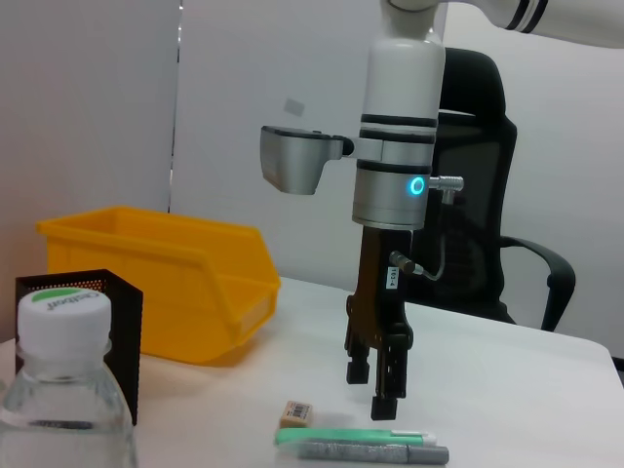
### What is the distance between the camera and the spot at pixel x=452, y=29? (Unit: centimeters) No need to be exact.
227 centimeters or so.

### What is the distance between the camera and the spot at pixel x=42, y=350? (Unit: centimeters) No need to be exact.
21 centimeters or so.

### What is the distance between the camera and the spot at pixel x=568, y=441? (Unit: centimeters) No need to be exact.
52 centimeters or so.

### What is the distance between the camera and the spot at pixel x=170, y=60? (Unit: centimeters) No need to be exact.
91 centimeters or so.

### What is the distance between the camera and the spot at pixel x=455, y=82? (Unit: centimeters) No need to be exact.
183 centimeters or so.

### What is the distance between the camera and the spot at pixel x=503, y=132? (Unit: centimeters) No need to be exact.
187 centimeters or so.

